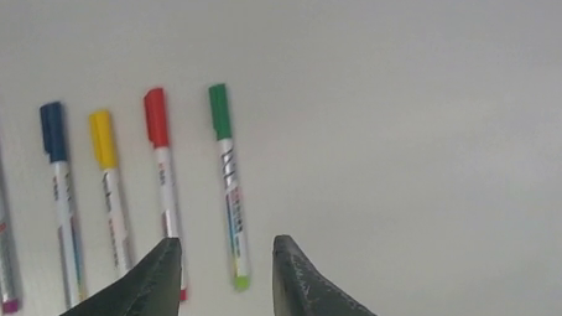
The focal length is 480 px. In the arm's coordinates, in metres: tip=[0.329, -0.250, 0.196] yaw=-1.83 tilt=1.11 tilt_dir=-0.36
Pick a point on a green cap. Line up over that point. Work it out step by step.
Green cap: at (218, 96)
Spot straight below the gripper: (183, 274)
Offset right in the image: about 0.019 m
Offset up in the image: about 0.122 m
Image right, in the arm's axes = (cos(yaw), sin(yaw)) = (cos(-1.83), sin(-1.83)) = (-0.256, -0.967)
Image up, in the arm's axes = (-sin(yaw), cos(yaw)) = (0.967, -0.256)
Move = offset right * image right + offset up * image up = 0.019 * (-0.256, -0.967) + 0.122 * (0.967, -0.256) = (0.113, -0.050) m
New position = tip + move = (0.329, -0.250) + (0.113, -0.050) = (0.442, -0.300) m
Distance to move = sqrt(0.113^2 + (-0.050)^2) = 0.124 m
Lined up already (within 0.02 m)? 0.124 >= 0.02, so no
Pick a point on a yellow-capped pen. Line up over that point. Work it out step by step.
Yellow-capped pen: at (105, 154)
Spot straight below the gripper: (183, 274)
Offset right in the image: about -0.054 m
Offset up in the image: about 0.075 m
Image right, in the arm's axes = (cos(yaw), sin(yaw)) = (cos(-1.83), sin(-1.83)) = (-0.256, -0.967)
Image up, in the arm's axes = (-sin(yaw), cos(yaw)) = (0.967, -0.256)
Move = offset right * image right + offset up * image up = -0.054 * (-0.256, -0.967) + 0.075 * (0.967, -0.256) = (0.086, 0.033) m
New position = tip + move = (0.329, -0.250) + (0.086, 0.033) = (0.415, -0.217) m
Distance to move = sqrt(0.086^2 + 0.033^2) = 0.092 m
Lined up already (within 0.02 m)? 0.092 >= 0.02, so no
